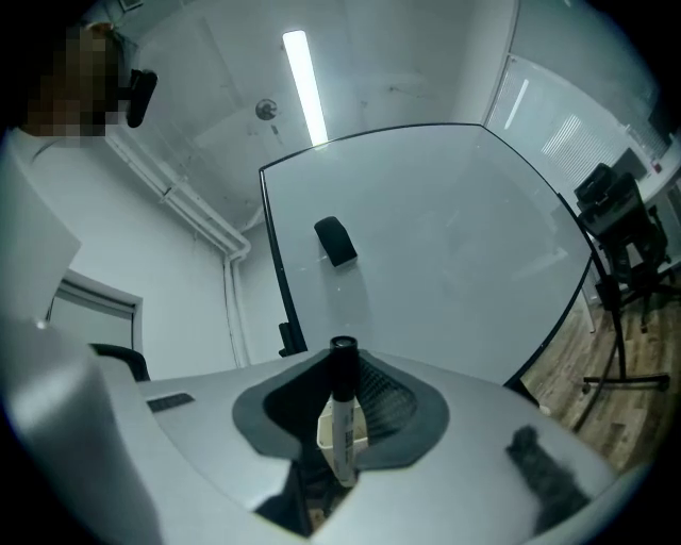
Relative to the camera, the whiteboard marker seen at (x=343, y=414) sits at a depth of 9.5 cm.
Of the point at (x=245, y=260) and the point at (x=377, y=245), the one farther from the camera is the point at (x=245, y=260).
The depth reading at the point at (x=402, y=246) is 33.2 cm.
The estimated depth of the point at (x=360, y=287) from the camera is 31.1 cm.
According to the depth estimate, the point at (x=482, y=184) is 37.7 cm from the camera.
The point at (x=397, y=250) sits 32.9 cm from the camera.
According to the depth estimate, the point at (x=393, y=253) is 32.8 cm from the camera.
